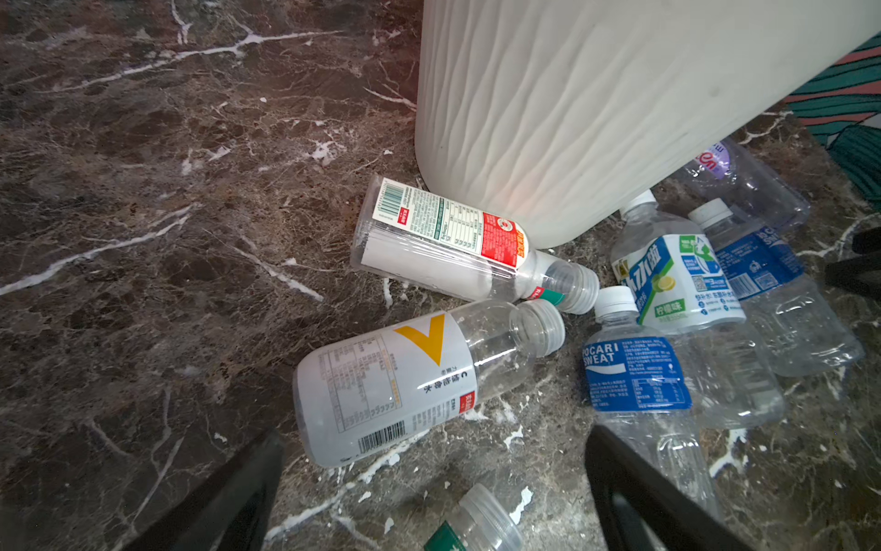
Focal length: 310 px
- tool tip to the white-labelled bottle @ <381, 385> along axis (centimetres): 6.7
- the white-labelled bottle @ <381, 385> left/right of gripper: left
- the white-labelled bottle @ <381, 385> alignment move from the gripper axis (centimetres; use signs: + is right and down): (-2.7, 4.7)
